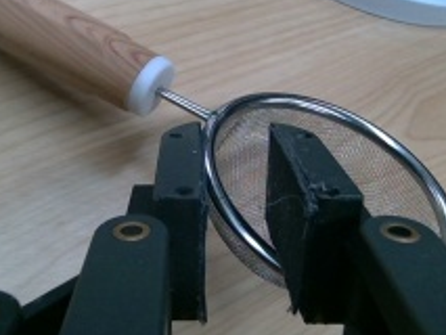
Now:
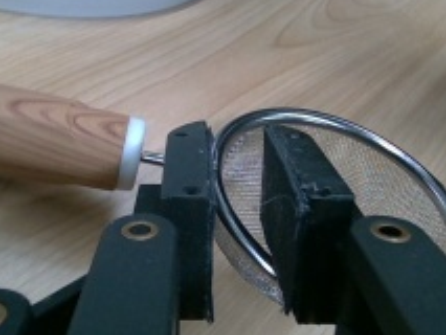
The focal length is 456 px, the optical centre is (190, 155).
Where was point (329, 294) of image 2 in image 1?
on the gripper
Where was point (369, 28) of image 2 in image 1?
out of view
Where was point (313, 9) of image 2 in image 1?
out of view
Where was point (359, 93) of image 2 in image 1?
out of view
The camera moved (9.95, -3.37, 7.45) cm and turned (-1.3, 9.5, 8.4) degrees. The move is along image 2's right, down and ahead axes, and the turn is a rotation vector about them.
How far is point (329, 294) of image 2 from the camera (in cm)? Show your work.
Same point in image 1: it moves with the camera, so can't triangulate
Estimated depth ≈ 7.1 cm
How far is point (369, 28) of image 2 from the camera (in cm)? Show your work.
Same point in image 1: out of view, so can't triangulate
Estimated depth ≈ 22.6 cm
